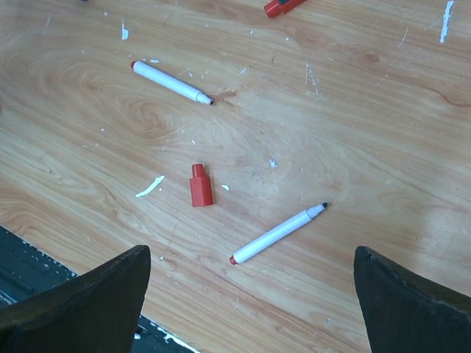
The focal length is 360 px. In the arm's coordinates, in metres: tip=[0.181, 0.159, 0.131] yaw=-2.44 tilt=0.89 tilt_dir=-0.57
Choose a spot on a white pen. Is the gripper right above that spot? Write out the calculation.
White pen: at (306, 215)
Spot straight below the gripper: (298, 229)
Offset right in the image ~ 0.007 m
Offset up in the image ~ 0.010 m
Image right, in the arm's axes = (cos(yaw), sin(yaw)) = (cos(-2.44), sin(-2.44)) = (-0.764, -0.645)
Image up, in the arm's axes = (-sin(yaw), cos(yaw)) = (0.645, -0.764)
Move = offset right * image right + offset up * image up = 0.007 * (-0.764, -0.645) + 0.010 * (0.645, -0.764) = (0.001, -0.012) m
Target = tip + move = (0.181, 0.159) + (0.001, -0.012) = (0.182, 0.147) m
Distance to move = sqrt(0.001**2 + (-0.012)**2) = 0.012 m
Lined up (within 0.02 m)? 0.012 < 0.02, so yes
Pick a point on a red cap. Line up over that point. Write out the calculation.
Red cap: at (200, 185)
Spot straight below the gripper: (298, 229)
Offset right in the image ~ -0.077 m
Offset up in the image ~ 0.031 m
Image right, in the arm's axes = (cos(yaw), sin(yaw)) = (cos(-2.44), sin(-2.44)) = (-0.764, -0.645)
Image up, in the arm's axes = (-sin(yaw), cos(yaw)) = (0.645, -0.764)
Move = offset right * image right + offset up * image up = -0.077 * (-0.764, -0.645) + 0.031 * (0.645, -0.764) = (0.079, 0.026) m
Target = tip + move = (0.181, 0.159) + (0.079, 0.026) = (0.260, 0.185) m
Distance to move = sqrt(0.079**2 + 0.026**2) = 0.083 m
Lined up before the move (within 0.02 m)? 0.083 >= 0.02, so no
